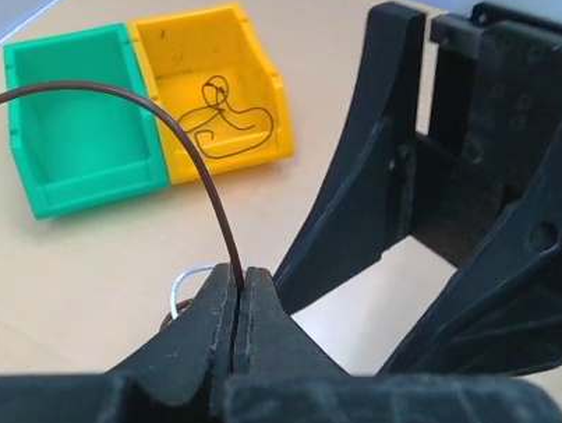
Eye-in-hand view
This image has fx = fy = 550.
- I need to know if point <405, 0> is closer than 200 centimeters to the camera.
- yes
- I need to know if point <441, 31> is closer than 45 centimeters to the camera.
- yes
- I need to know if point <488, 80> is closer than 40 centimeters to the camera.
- yes
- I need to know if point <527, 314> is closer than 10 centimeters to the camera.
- no
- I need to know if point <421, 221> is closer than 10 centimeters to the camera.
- no
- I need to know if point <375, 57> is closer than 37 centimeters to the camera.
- yes
